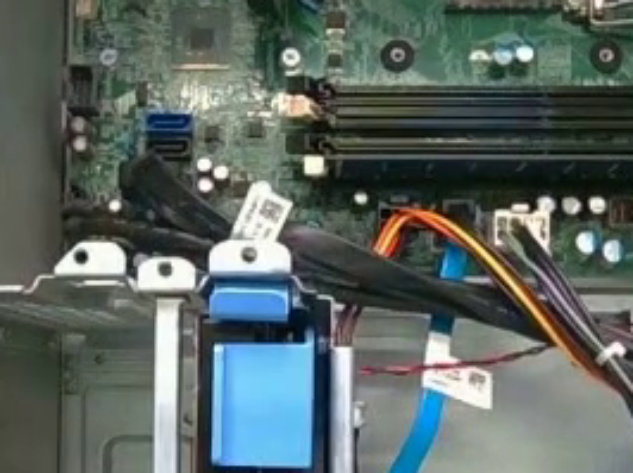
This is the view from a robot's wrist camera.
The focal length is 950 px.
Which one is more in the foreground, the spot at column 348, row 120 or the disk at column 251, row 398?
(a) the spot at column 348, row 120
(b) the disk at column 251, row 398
(b) the disk at column 251, row 398
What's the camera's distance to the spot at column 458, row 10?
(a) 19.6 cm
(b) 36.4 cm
(b) 36.4 cm
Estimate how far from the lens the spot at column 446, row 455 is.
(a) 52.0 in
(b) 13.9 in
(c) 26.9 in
(b) 13.9 in
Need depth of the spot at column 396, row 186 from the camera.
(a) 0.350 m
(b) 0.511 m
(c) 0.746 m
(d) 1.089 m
(a) 0.350 m
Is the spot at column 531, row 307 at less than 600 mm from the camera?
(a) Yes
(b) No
(a) Yes
